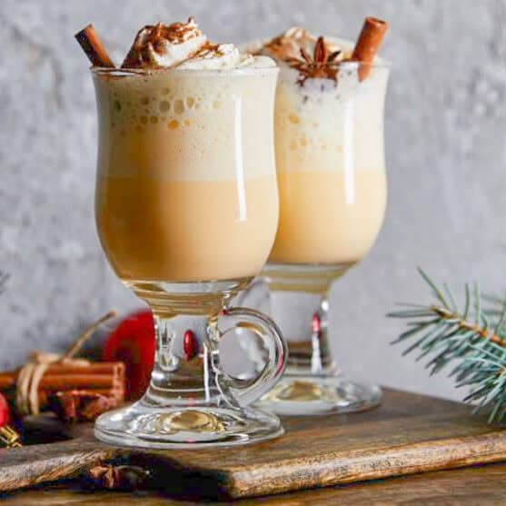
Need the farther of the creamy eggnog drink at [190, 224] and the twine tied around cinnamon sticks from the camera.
the twine tied around cinnamon sticks
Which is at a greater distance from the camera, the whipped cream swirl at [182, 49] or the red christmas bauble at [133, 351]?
the red christmas bauble
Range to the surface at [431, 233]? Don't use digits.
one hundred six centimetres
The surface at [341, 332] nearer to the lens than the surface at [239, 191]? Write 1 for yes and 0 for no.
0
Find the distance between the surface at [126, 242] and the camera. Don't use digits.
seventy-five centimetres
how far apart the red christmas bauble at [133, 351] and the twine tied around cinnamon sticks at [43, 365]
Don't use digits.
four centimetres
